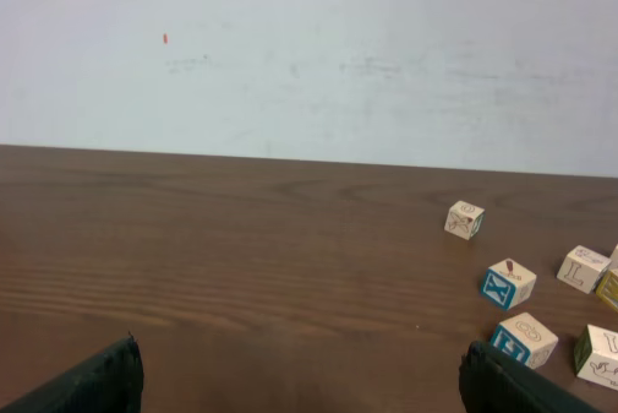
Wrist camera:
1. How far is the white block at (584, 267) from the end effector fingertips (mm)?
Approx. 384 mm
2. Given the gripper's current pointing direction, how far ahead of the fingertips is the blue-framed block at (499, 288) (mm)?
Approx. 218 mm
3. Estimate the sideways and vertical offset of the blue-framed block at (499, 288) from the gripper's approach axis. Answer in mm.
Right by 175 mm and down by 135 mm
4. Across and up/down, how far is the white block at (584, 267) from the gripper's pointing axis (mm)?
Right by 266 mm and down by 130 mm
